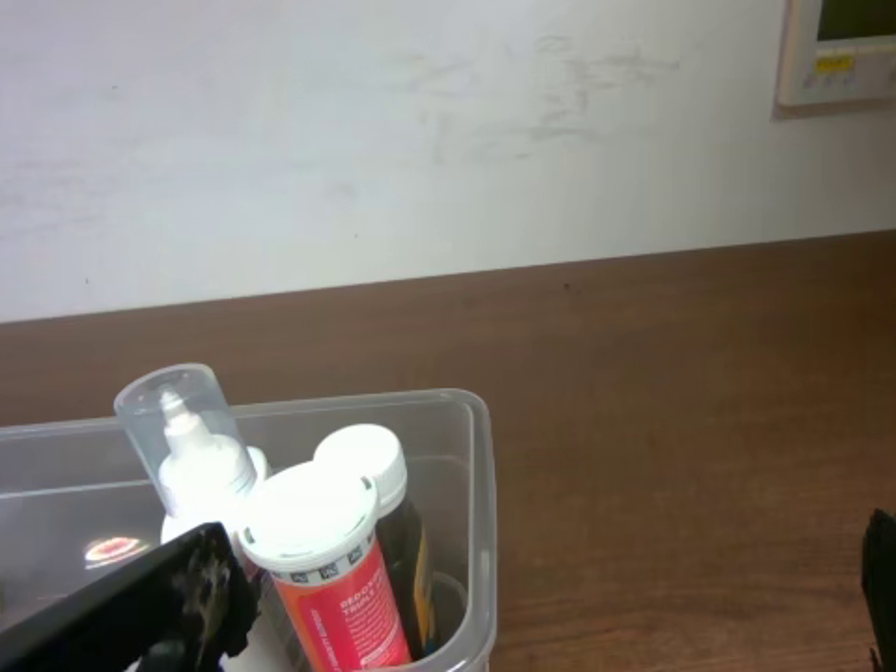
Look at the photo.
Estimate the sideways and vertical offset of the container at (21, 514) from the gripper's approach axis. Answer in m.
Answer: left 0.23 / down 0.12
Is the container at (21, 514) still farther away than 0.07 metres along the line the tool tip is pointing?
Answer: Yes
